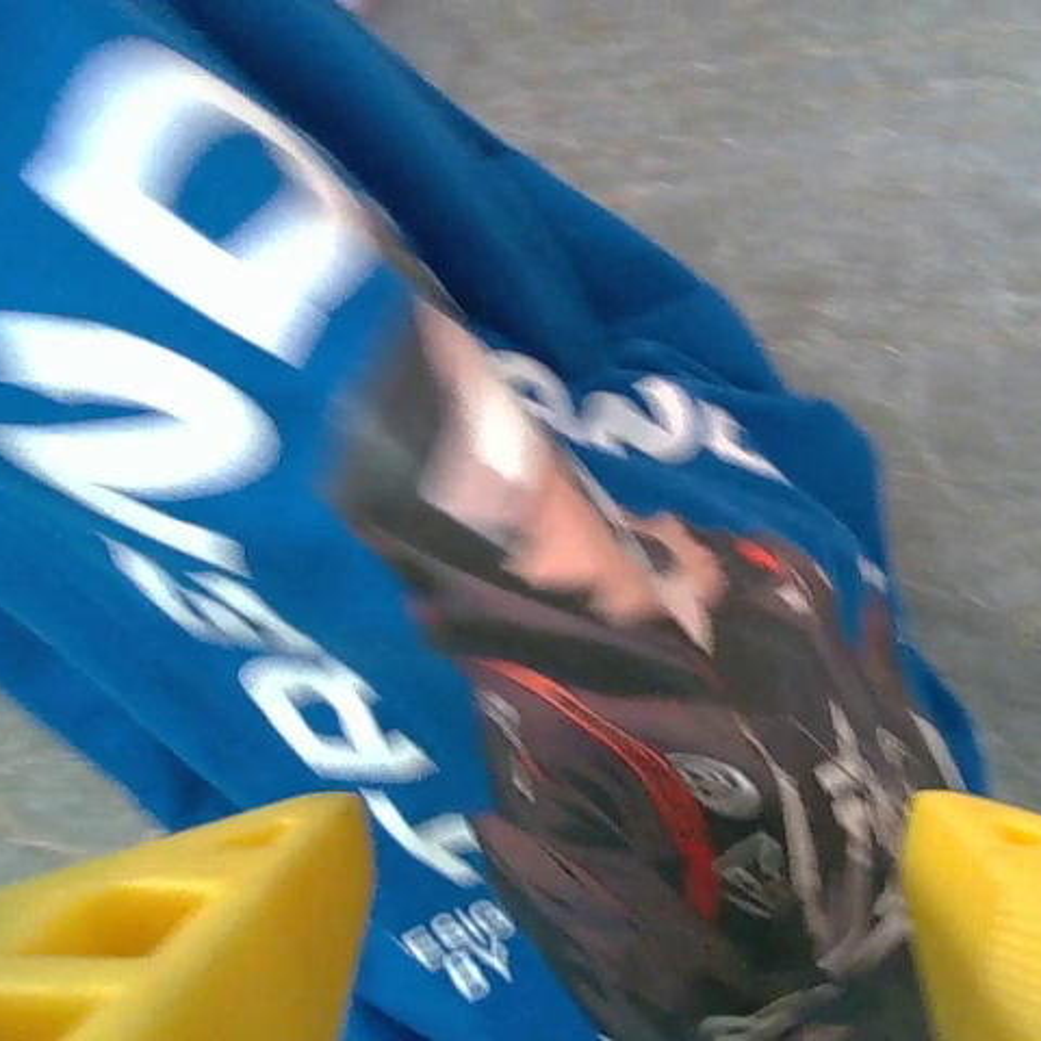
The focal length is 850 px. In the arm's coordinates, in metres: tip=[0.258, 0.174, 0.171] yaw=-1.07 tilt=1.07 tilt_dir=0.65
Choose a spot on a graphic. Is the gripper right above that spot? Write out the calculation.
Graphic: pixel (708, 764)
Where the gripper would land: (699, 887)
Error right in the image ~ 0.004 m
Error up in the image ~ 0.014 m
Image right, in the arm's axes = (cos(yaw), sin(yaw)) = (cos(-1.07), sin(-1.07)) = (0.480, -0.877)
Image up, in the arm's axes = (-sin(yaw), cos(yaw)) = (0.877, 0.480)
Move = error right * image right + error up * image up = 0.004 * (0.480, -0.877) + 0.014 * (0.877, 0.480) = (0.014, 0.003) m
New position = tip + move = (0.258, 0.174) + (0.014, 0.003) = (0.272, 0.177) m
Length of the move = sqrt(0.014**2 + 0.003**2) = 0.014 m
Lined up (within 0.02 m)? 0.014 < 0.02, so yes
